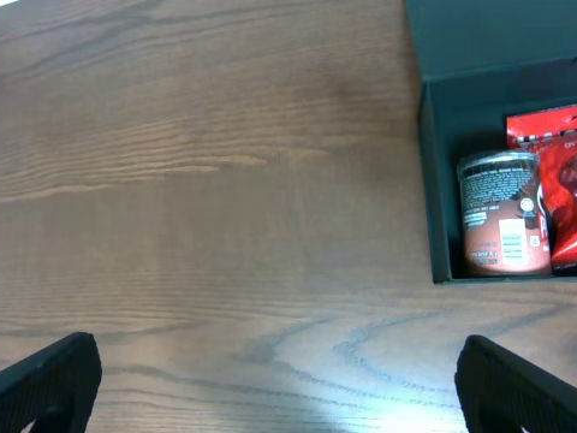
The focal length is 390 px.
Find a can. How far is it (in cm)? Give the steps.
Location: (503, 206)
Endpoints: (498, 152), (509, 273)
Span in pixels = √((509 - 498)² + (273 - 152)²) = 121 px
Physical span ≈ 10.0 cm
Distance from the camera = focal length · physical span / span in pixels = 390 · 10.0 / 121 = 32.2 cm
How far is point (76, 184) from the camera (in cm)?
54.0
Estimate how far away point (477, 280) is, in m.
0.306
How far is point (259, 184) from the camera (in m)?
0.463
